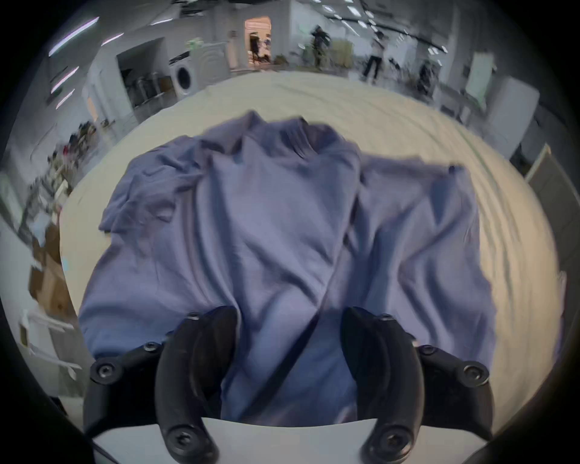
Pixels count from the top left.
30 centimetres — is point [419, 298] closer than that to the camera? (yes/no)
yes
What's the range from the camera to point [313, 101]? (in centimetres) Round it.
It's 27 centimetres away.
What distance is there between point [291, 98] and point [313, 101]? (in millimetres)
The distance is about 44 millimetres.
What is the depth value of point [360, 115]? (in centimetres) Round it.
24 centimetres.
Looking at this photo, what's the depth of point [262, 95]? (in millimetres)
It's roughly 296 millimetres from the lens.
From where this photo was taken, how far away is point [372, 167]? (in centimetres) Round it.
Point [372, 167] sits about 19 centimetres away.
